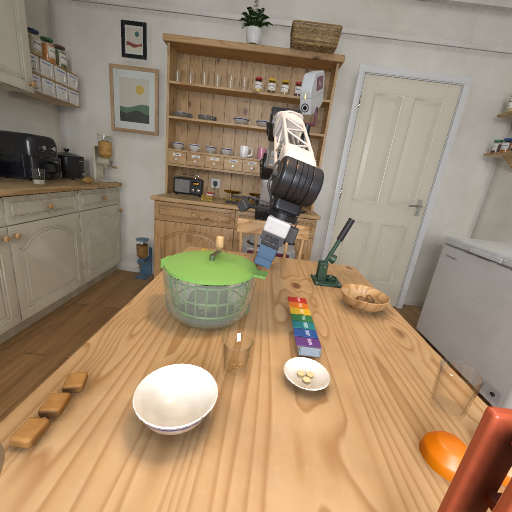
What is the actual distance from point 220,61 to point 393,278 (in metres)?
2.501

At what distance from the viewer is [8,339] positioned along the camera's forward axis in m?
1.626

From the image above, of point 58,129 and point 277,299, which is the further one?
point 58,129

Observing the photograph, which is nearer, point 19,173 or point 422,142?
point 19,173

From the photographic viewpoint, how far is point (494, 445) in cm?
20.0

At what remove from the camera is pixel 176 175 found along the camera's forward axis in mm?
2490

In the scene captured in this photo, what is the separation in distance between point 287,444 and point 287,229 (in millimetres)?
382

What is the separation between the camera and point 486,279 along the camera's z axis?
164.6 cm

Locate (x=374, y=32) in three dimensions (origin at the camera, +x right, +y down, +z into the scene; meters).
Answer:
(0.943, -1.779, 2.127)

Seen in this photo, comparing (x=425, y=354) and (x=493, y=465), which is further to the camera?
(x=425, y=354)

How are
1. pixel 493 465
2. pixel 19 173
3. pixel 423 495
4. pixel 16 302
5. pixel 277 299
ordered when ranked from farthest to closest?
1. pixel 19 173
2. pixel 16 302
3. pixel 277 299
4. pixel 423 495
5. pixel 493 465

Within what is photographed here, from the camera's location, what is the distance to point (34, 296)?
1710 mm

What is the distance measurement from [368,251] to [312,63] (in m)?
1.665

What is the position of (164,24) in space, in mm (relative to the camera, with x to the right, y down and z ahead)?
(-745, -1885, 2176)

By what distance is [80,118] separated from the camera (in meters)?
2.405

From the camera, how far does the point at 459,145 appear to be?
7.749 feet

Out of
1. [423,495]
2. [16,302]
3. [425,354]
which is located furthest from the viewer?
[16,302]

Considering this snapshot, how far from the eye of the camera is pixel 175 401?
438 millimetres

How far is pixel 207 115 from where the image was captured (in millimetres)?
2182

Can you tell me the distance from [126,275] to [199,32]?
2255mm

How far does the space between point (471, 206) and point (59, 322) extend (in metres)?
3.567

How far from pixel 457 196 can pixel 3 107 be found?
3757 mm

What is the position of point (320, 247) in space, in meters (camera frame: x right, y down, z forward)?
(0.646, -0.085, 2.677)
